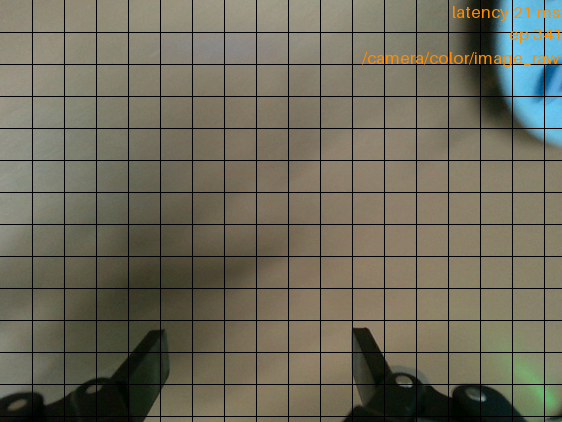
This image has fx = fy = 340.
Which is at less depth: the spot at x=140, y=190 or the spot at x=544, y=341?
Of the two, the spot at x=140, y=190 and the spot at x=544, y=341, the one nearest the camera is the spot at x=140, y=190.

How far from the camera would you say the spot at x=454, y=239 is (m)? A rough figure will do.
The picture puts the spot at x=454, y=239 at a depth of 0.29 meters.

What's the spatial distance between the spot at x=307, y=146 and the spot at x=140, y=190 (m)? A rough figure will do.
The estimated distance from the spot at x=140, y=190 to the spot at x=307, y=146 is 0.12 meters.

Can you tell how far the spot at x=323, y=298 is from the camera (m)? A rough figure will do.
The distance between the lens and the spot at x=323, y=298 is 0.30 meters.

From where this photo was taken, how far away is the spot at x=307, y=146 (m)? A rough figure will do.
Looking through the camera, the spot at x=307, y=146 is about 0.23 meters away.

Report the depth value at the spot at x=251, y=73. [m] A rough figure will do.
The range from the camera to the spot at x=251, y=73 is 0.20 meters.

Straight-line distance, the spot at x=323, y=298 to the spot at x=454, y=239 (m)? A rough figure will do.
distance from the spot at x=323, y=298 to the spot at x=454, y=239 is roughly 0.12 meters

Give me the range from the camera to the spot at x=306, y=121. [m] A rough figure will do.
The spot at x=306, y=121 sits 0.22 meters from the camera.

